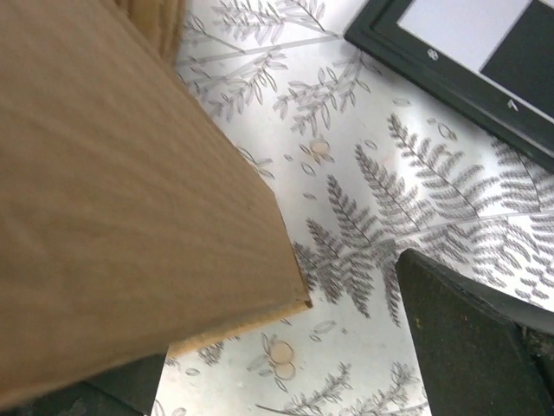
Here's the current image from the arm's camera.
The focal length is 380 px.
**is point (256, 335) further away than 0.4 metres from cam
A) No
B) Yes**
A

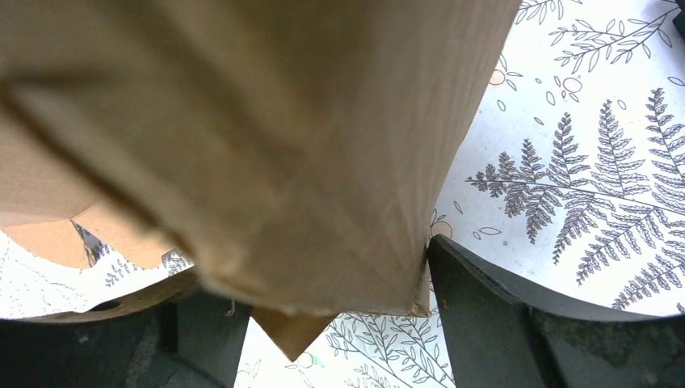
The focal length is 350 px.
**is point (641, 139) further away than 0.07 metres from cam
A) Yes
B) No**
A

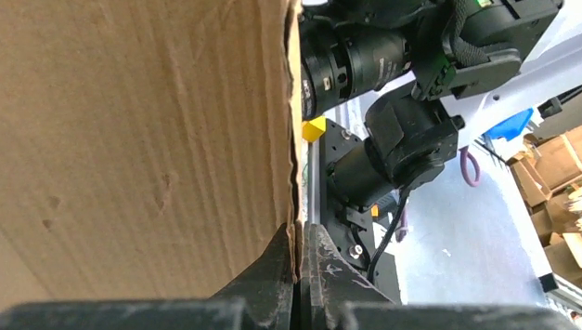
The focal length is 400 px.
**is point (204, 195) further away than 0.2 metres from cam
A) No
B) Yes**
A

